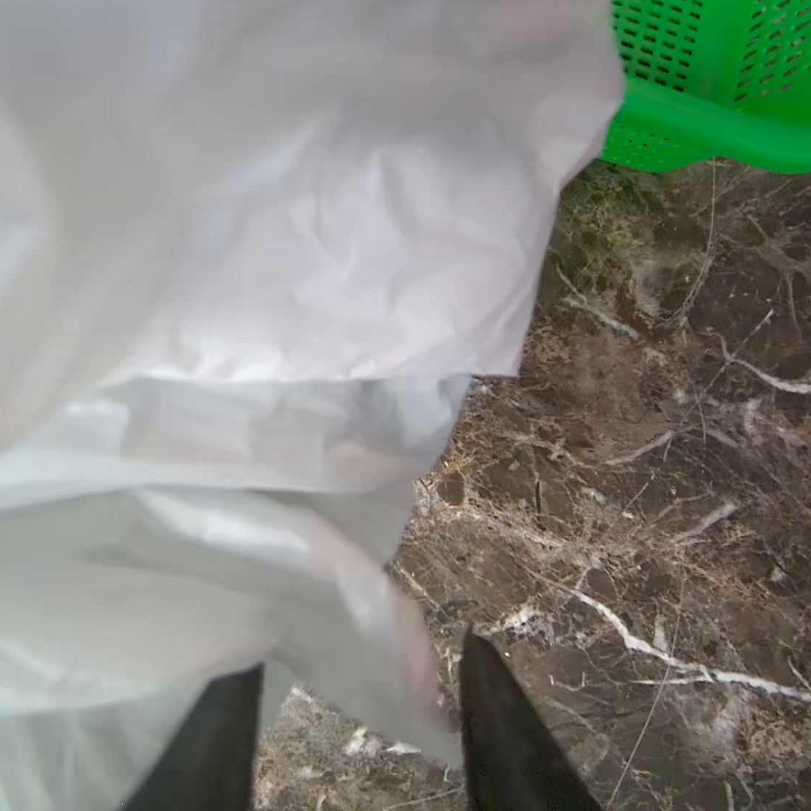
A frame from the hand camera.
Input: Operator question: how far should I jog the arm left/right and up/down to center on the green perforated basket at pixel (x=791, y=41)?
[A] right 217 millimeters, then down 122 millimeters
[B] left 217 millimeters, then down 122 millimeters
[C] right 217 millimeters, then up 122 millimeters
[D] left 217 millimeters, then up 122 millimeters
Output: [C] right 217 millimeters, then up 122 millimeters
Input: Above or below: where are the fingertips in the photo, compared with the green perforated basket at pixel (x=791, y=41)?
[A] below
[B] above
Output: [A] below
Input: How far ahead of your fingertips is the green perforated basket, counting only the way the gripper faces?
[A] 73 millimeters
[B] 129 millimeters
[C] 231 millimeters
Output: [C] 231 millimeters
